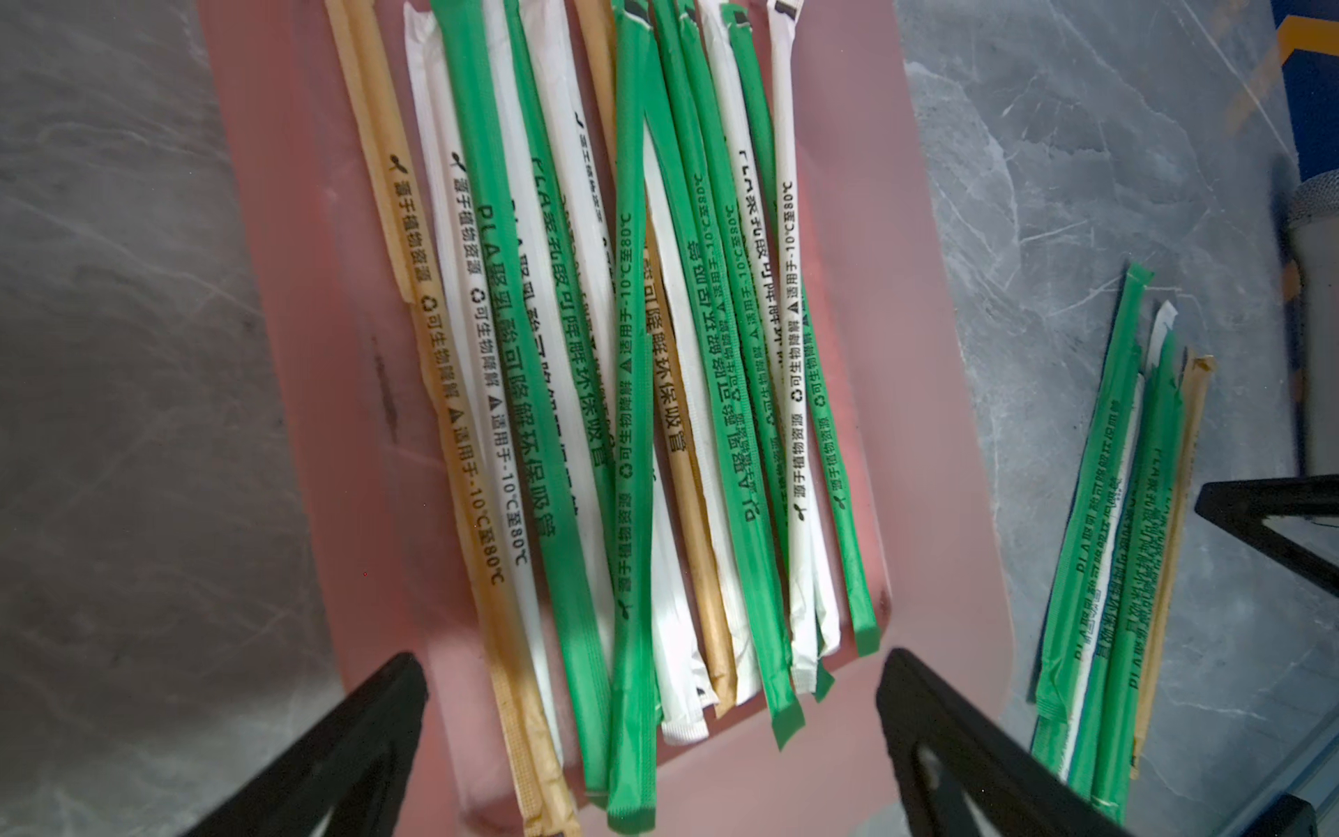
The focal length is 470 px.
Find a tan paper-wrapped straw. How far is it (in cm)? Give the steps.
Position in the image: (1201, 367)
Edges: (1136, 721), (1202, 356)
Size in pixels = sqrt((1202 - 1136)^2 + (721 - 356)^2) = 371 px
Physical size: about 21.1 cm
Distance from the camera = focal length * physical size / size in pixels = 470 * 21.1 / 371 = 26.7 cm
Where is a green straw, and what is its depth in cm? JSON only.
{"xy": [532, 425], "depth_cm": 13.3}
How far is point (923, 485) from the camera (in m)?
0.175
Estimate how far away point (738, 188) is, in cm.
16.6
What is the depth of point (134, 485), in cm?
11.1
